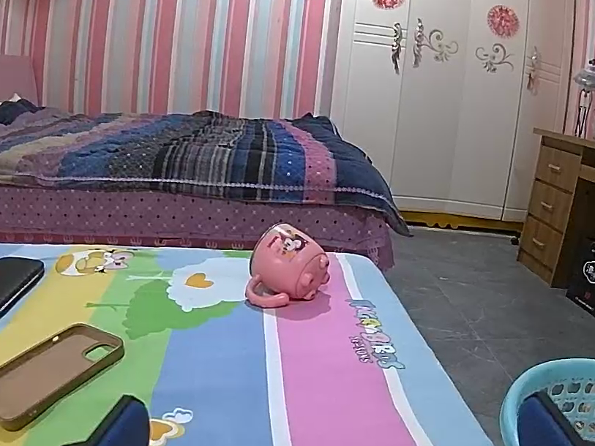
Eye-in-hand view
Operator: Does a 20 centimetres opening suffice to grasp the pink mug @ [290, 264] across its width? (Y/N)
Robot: Y
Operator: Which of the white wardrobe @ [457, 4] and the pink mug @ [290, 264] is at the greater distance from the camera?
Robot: the white wardrobe
